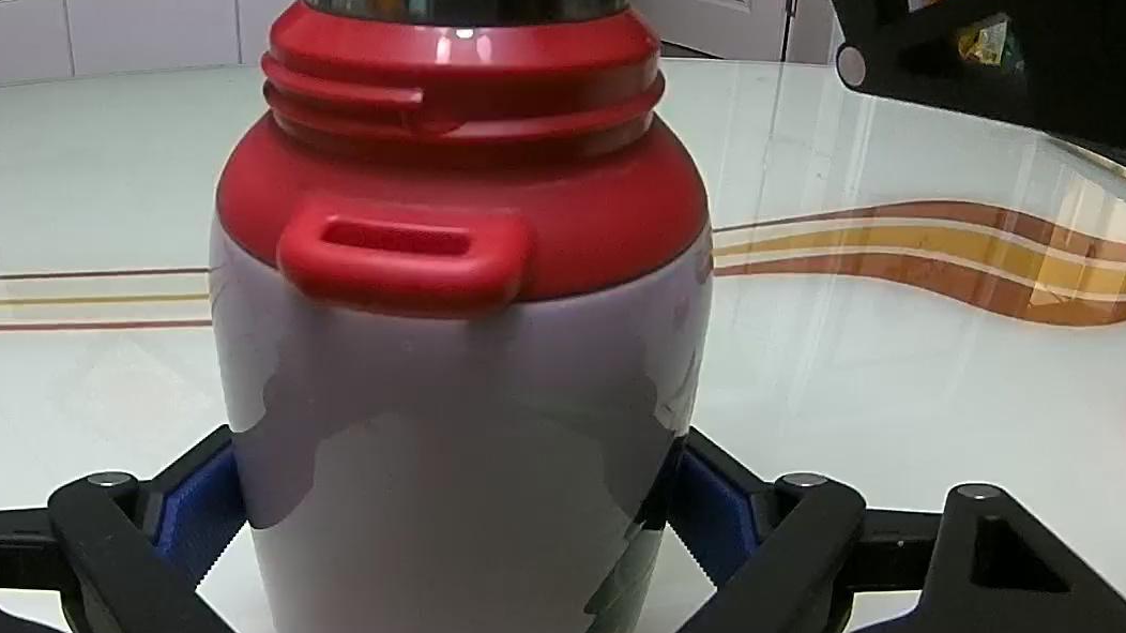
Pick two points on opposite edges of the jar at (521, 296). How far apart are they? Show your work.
Real size ≈ 6.6 cm
Endpoints: (212, 296), (710, 296)
Size in pixels = 710 - 212 = 498 px
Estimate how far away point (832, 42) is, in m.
2.002
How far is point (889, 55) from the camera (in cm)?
11.8
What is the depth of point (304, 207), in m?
0.088
